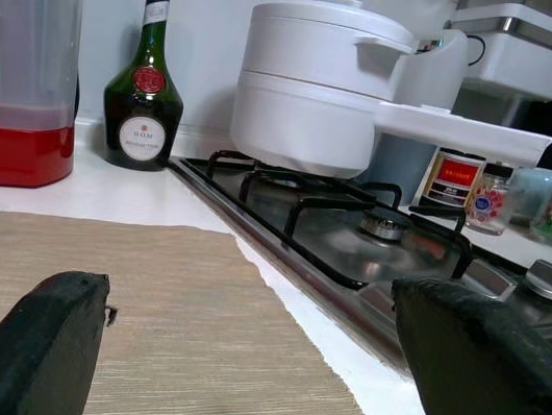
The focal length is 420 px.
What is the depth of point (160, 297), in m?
0.25
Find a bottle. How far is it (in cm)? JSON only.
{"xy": [142, 99], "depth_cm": 51.5}
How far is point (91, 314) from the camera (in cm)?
8.7
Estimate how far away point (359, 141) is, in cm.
48.1
